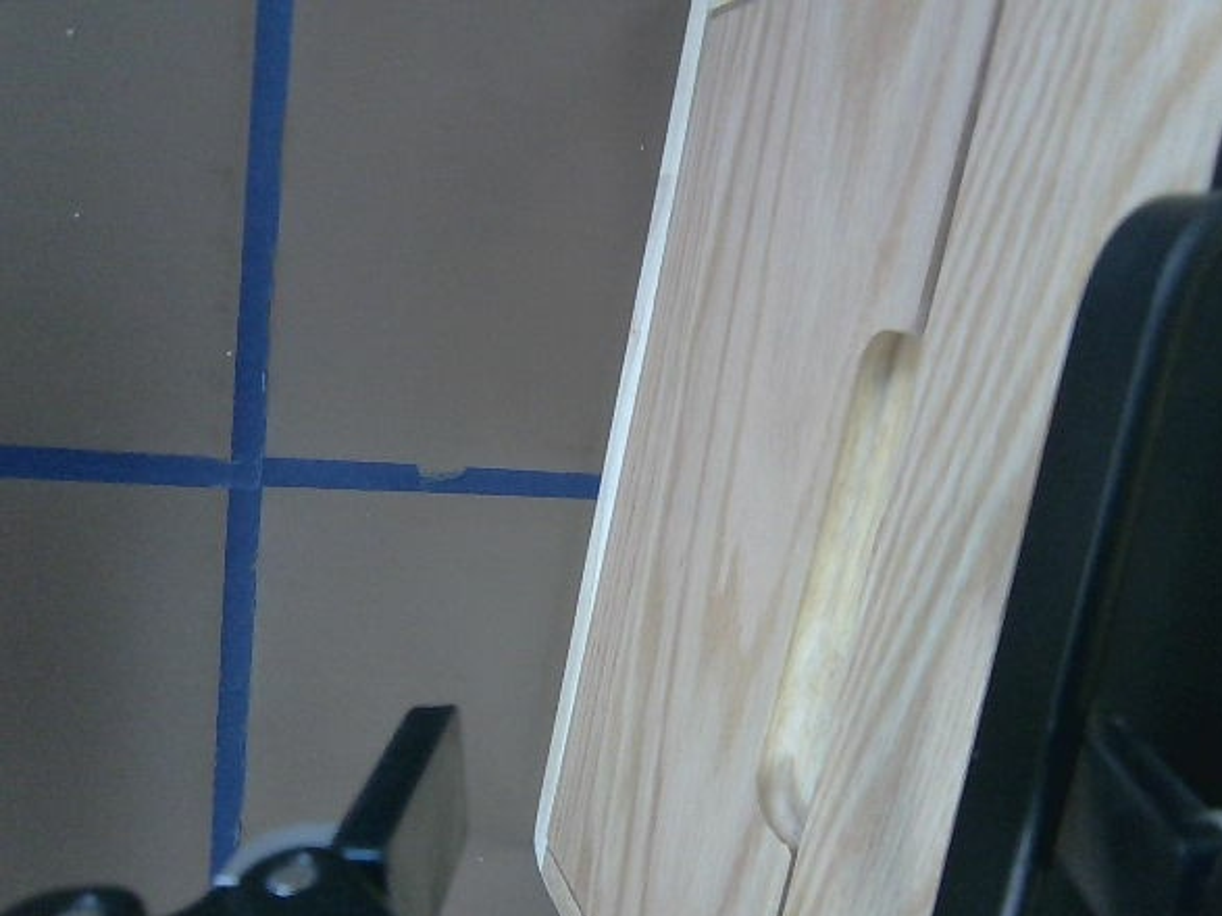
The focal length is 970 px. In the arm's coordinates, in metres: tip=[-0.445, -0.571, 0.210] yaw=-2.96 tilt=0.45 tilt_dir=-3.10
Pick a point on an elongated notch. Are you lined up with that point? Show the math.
Elongated notch: pixel (833, 625)
Spot straight below the gripper: (471, 469)
Gap right in the picture ≈ 0.048 m
Gap up in the picture ≈ -0.010 m
Picture right, in the arm's axes = (cos(yaw), sin(yaw)) = (cos(-2.96), sin(-2.96)) = (-0.984, -0.181)
Picture up, in the arm's axes = (-sin(yaw), cos(yaw)) = (0.181, -0.984)
Move = gap right × picture right + gap up × picture up = 0.048 × (-0.984, -0.181) + (-0.010) × (0.181, -0.984) = (-0.049, 0.001) m
New position = tip + move = (-0.445, -0.571) + (-0.049, 0.001) = (-0.494, -0.570) m
Distance to move = √((-0.049)² + 0.001²) = 0.049 m
Lined up (within 0.02 m)? 0.049 ≥ 0.02, so no
